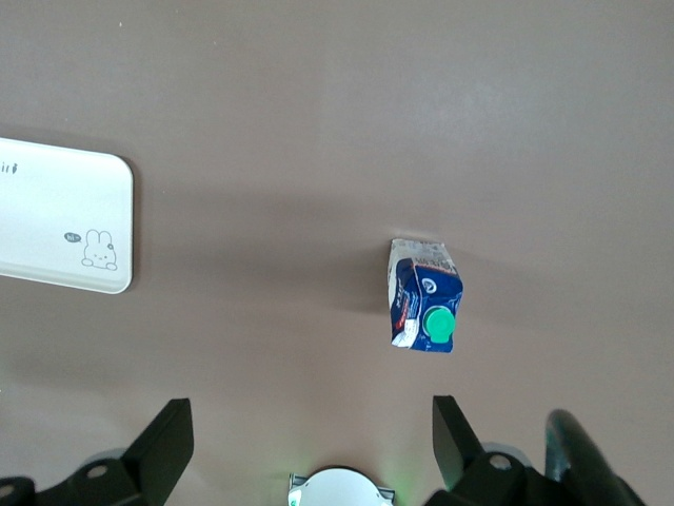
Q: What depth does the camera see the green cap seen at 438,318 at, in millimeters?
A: 413
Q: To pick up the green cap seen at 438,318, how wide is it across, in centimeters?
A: 3.2
